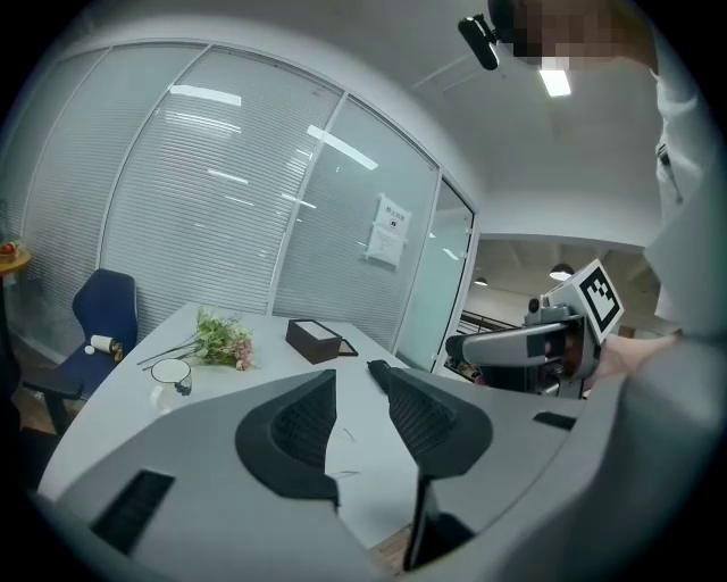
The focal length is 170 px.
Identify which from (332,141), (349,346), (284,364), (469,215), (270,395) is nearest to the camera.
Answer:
(270,395)

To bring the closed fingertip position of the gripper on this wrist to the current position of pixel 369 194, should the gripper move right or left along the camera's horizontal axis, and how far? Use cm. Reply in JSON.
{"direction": "right", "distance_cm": 5.3}

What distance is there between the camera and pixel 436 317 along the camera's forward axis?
1.950 m

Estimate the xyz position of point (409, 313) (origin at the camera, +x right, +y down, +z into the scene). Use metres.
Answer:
(0.440, 0.225, 1.516)

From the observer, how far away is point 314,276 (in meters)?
1.027

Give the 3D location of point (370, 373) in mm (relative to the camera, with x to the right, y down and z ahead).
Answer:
(37, 318, 601)

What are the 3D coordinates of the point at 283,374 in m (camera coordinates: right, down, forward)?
(-0.232, 0.258, 0.457)

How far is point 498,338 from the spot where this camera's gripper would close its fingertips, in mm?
106

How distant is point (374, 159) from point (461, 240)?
1535 mm

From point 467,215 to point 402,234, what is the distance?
1377mm

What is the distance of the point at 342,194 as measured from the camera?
3.327 ft

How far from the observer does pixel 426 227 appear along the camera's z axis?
147.4 cm

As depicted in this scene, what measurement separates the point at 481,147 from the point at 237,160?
3.001 m

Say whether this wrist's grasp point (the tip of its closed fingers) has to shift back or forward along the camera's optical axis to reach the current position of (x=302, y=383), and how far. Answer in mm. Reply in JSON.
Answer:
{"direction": "back", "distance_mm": 34}

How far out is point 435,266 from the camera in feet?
5.740

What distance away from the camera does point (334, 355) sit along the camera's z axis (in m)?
0.643

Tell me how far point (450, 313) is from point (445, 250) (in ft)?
2.729

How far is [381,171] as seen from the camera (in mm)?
1122

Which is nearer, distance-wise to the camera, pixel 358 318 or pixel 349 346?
pixel 349 346

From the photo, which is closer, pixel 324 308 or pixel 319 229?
pixel 319 229

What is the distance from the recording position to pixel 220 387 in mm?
312

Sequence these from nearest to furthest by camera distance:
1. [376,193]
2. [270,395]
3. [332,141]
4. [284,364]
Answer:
[270,395] < [284,364] < [332,141] < [376,193]

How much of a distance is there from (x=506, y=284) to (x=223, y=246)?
5.403m

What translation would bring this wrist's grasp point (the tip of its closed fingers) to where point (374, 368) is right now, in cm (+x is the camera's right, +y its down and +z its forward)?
(3.9, 23.5, 47.1)

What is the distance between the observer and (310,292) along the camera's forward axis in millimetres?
1033

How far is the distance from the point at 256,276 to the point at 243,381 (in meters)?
0.626
